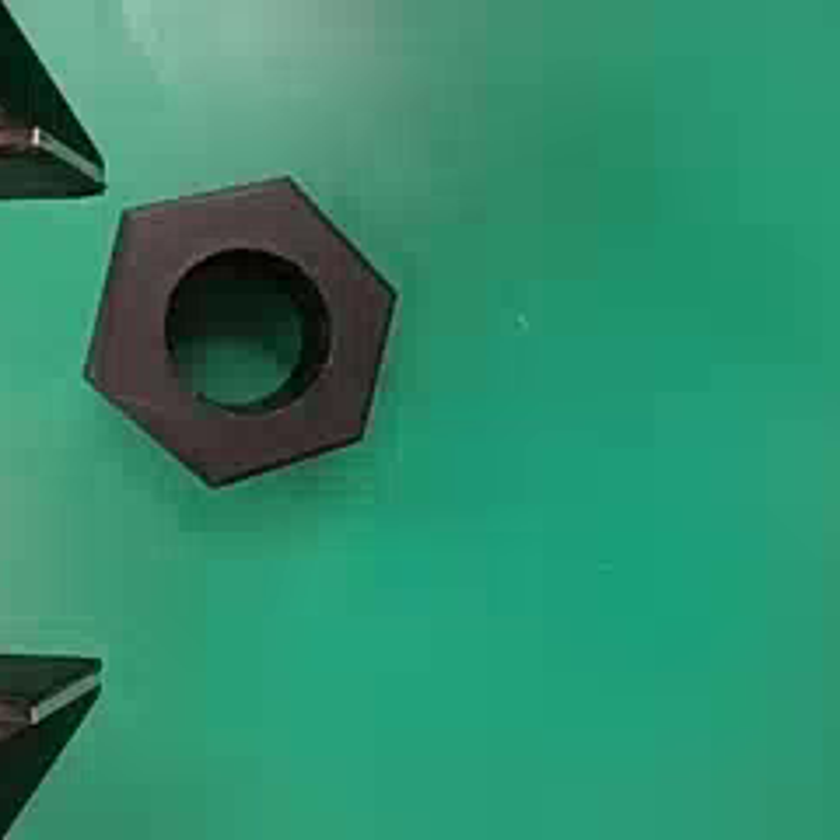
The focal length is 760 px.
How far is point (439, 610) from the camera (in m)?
0.327
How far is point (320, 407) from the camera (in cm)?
24.8
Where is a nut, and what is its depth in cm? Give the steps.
Location: (236, 442)
Endpoints: (207, 476), (278, 180)
Apparent size = √((278 − 207)² + (476 − 180)²) = 304 px
Physical size ≈ 9.6 cm
Depth = focal length × physical size ÷ apparent size = 760 × 9.6 ÷ 304 = 24.0 cm
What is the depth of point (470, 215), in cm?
31.8
